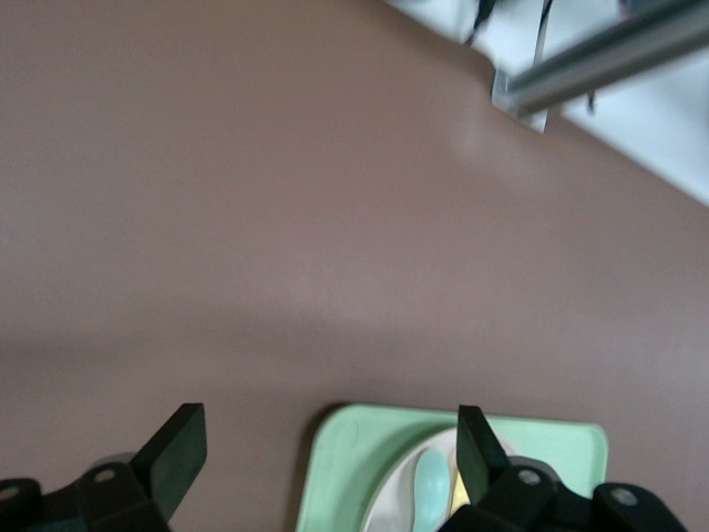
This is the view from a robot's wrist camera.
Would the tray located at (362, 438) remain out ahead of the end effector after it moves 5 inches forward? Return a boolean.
True
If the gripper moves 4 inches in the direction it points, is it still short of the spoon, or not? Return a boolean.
True
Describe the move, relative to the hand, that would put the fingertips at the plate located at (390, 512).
Right: 1.5 inches, down: 6.4 inches, forward: 7.5 inches.
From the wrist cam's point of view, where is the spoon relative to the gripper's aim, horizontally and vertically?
Right: 3.0 inches, down: 5.6 inches.
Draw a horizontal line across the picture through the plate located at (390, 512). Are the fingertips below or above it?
Above.
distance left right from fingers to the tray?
Right: 0.6 inches.
